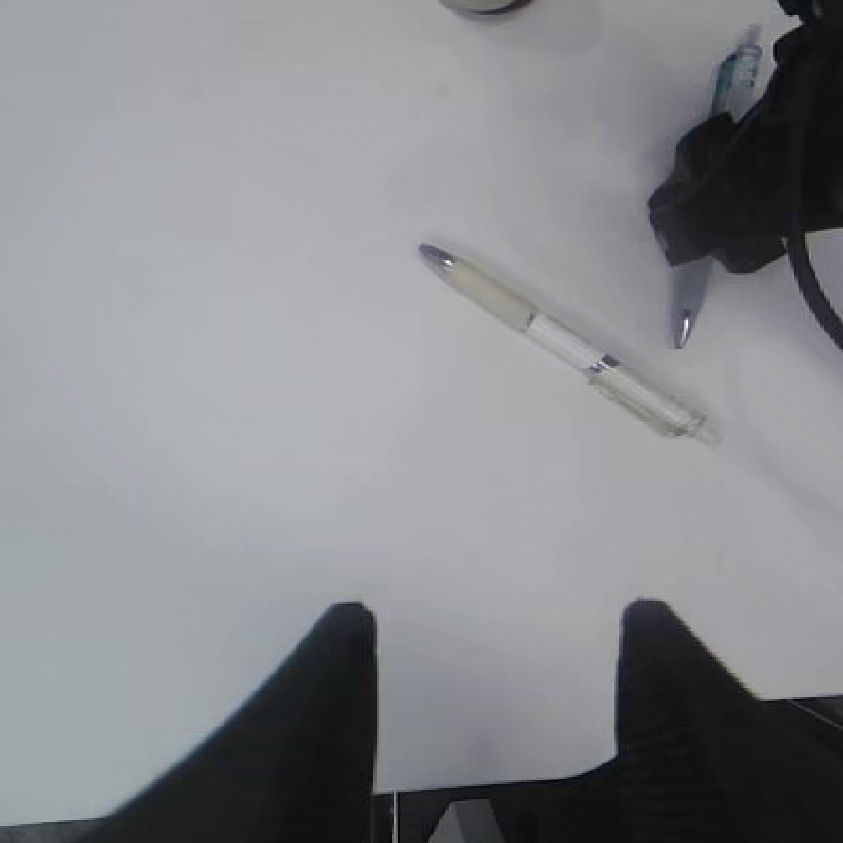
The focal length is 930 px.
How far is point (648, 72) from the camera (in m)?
0.405
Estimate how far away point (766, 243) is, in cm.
33.8
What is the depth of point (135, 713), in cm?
35.0
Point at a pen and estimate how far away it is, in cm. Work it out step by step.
Position in the image: (614, 379)
Opposite edges: (419, 251), (711, 444)
Size in pixels = sqrt((711 - 419)^2 + (444 - 251)^2) = 350 px
Actual size ≈ 14.6 cm
Distance from the camera = focal length * actual size / size in pixels = 930 * 14.6 / 350 = 38.8 cm
